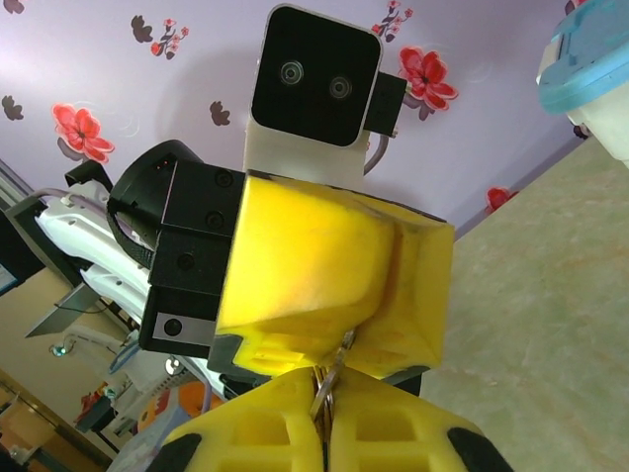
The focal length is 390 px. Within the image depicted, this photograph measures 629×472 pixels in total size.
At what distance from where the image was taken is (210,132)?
0.66 meters

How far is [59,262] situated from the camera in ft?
1.25

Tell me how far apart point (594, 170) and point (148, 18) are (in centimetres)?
69.5

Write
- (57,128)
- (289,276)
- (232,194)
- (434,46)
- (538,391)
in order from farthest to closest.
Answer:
1. (57,128)
2. (434,46)
3. (538,391)
4. (232,194)
5. (289,276)

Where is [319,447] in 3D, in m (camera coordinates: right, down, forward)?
(0.001, 0.034, 0.061)

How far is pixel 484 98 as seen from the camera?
0.63m

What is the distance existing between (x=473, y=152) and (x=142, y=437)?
0.79 m

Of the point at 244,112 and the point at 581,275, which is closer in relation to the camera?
the point at 581,275

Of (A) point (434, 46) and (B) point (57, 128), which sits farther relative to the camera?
(B) point (57, 128)

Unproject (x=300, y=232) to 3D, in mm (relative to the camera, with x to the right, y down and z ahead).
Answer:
(-3, -1, 68)

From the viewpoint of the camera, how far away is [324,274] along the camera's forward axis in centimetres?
6.5

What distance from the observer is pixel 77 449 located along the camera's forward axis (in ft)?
9.04

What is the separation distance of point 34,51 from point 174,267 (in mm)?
733

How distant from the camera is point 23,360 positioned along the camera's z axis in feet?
8.51

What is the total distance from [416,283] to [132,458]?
2.531 ft

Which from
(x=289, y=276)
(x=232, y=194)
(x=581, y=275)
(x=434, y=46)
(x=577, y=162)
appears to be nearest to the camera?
(x=289, y=276)

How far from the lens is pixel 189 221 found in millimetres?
128

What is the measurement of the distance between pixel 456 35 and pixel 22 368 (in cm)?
322.9

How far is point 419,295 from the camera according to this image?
2.59 inches

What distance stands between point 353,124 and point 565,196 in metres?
0.46

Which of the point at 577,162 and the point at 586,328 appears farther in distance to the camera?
the point at 577,162

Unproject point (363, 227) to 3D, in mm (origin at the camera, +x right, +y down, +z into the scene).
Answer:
(8, -1, 63)

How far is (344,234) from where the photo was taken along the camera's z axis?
0.06 metres
